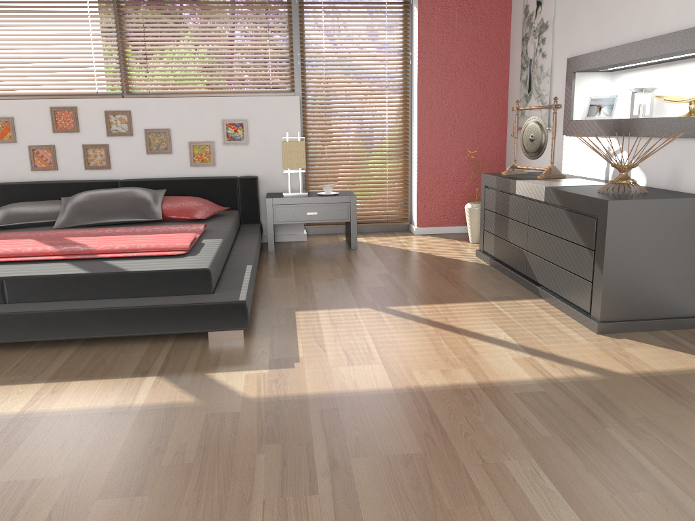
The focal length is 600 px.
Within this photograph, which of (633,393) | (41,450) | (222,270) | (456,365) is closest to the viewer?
(41,450)

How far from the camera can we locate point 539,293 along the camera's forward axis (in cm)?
334

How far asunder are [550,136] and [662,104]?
3.21ft

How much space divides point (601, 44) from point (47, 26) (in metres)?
4.16

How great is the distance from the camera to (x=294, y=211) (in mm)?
4658

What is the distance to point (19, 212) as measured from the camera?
412 cm

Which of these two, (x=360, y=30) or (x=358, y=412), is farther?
(x=360, y=30)

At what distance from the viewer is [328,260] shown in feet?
14.3

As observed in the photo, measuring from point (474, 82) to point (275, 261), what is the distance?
234 cm

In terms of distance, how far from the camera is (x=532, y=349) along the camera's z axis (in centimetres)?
257

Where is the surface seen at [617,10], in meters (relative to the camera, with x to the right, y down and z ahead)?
(1.56, -1.45, 3.48)

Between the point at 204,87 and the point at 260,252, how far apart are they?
5.05ft

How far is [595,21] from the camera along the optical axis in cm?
373

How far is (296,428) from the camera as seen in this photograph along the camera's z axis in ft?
6.32

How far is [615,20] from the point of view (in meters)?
3.51

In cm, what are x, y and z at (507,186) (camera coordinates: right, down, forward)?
(101, -46, 380)

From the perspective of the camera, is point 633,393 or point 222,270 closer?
point 633,393

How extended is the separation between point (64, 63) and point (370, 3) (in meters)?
2.56

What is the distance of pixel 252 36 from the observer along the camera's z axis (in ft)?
16.7

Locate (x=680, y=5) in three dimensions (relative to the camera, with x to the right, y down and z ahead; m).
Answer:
(1.63, -1.25, 2.95)

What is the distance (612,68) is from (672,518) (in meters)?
3.14

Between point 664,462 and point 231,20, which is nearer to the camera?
point 664,462

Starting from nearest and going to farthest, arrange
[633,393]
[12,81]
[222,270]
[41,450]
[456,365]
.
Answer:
[41,450], [633,393], [456,365], [222,270], [12,81]
